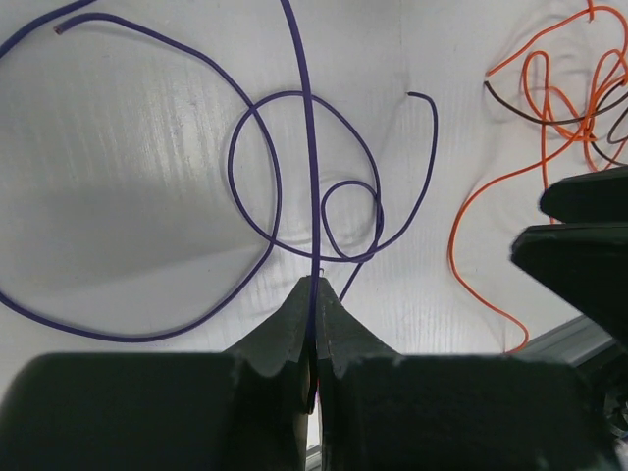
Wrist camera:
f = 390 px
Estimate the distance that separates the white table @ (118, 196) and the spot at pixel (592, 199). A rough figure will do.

~150 mm

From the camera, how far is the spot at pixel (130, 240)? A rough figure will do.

~139 mm

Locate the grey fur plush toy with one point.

can't see any grey fur plush toy

